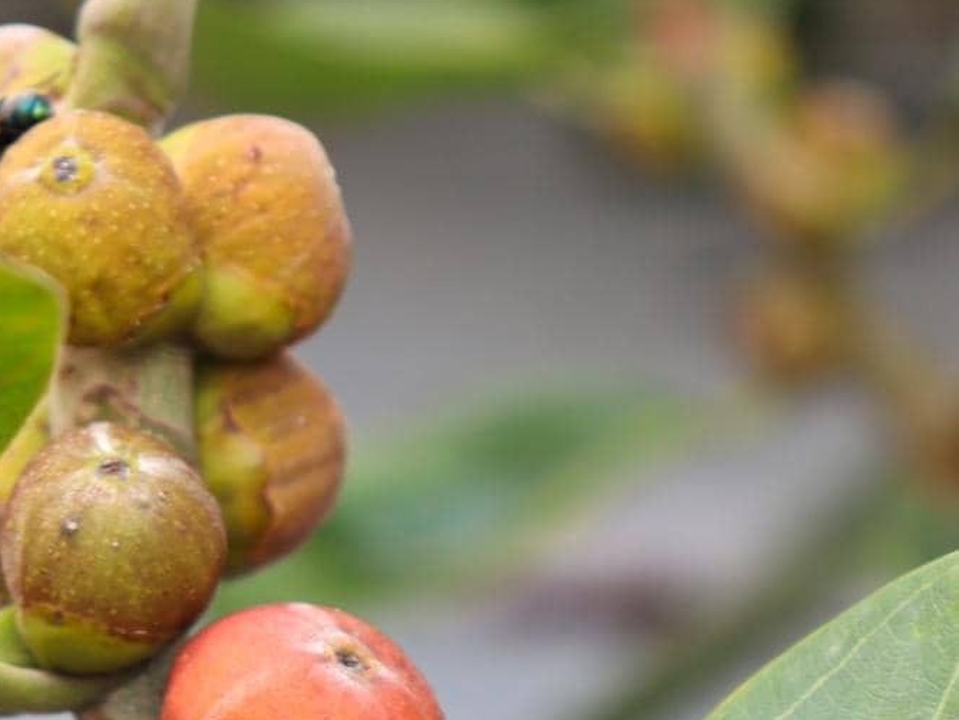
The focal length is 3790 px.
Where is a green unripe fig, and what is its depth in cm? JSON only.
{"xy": [109, 548], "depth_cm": 17.7}
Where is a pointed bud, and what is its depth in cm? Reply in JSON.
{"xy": [151, 9], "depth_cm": 18.8}
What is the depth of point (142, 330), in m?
0.186
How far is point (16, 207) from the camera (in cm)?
18.2
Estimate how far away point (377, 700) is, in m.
0.178
